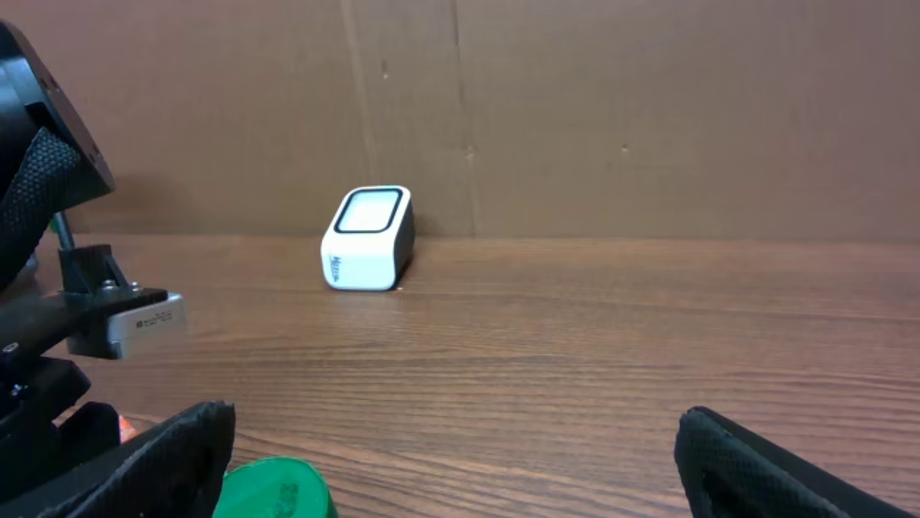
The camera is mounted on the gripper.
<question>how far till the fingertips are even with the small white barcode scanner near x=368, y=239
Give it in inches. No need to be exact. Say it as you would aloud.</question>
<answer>sixteen inches</answer>
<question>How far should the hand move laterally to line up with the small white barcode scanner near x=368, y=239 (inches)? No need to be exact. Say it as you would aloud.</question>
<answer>left four inches</answer>
